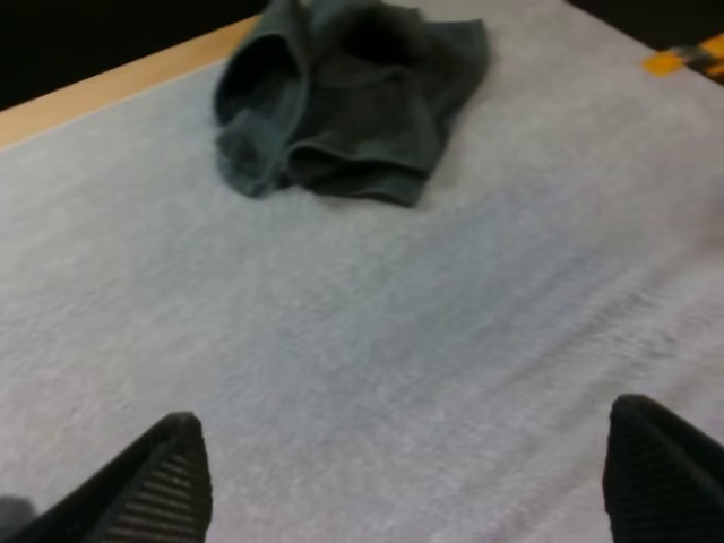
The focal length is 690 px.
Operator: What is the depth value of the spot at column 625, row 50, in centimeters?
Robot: 68.2 cm
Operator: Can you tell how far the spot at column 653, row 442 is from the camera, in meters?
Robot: 0.085 m
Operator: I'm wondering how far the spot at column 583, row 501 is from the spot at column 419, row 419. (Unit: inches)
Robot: 4.1 in
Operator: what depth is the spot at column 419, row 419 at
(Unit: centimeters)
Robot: 42.6 cm
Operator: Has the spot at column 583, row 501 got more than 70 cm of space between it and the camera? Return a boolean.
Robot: False
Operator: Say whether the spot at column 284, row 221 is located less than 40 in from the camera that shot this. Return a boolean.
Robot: True
